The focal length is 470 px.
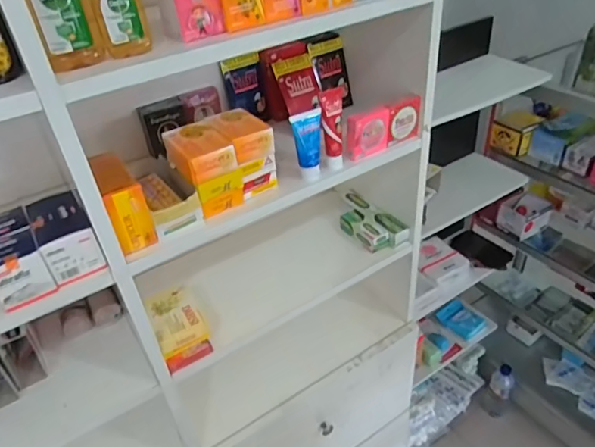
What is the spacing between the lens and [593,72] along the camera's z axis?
3.535ft

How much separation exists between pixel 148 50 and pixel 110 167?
138 millimetres

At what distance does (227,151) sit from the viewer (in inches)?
22.65

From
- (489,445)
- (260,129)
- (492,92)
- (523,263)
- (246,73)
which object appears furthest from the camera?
(523,263)

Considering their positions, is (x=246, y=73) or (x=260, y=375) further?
(x=260, y=375)

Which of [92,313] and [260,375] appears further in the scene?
[260,375]

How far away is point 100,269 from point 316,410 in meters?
0.57

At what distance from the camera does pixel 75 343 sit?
2.433 feet

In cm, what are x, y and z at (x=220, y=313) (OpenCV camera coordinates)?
(-14.3, 16.7, 87.7)

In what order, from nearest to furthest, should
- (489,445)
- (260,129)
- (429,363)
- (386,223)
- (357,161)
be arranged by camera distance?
(260,129)
(357,161)
(386,223)
(429,363)
(489,445)

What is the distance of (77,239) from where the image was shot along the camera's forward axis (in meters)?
0.52

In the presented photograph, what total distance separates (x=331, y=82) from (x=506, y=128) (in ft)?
2.06

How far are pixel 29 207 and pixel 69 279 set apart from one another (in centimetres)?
11.0

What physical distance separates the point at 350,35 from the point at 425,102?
7.62 inches

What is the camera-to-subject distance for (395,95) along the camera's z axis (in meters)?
0.77

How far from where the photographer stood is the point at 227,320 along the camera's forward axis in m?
0.88

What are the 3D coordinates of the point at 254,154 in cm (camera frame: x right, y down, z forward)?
(-5.6, -9.0, 62.0)

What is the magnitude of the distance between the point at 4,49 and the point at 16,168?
312 millimetres

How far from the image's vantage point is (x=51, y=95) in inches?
16.90

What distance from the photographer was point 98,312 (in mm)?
758

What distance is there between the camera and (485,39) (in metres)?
1.04

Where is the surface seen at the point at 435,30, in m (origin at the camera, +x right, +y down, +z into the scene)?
(0.194, -0.271, 0.663)
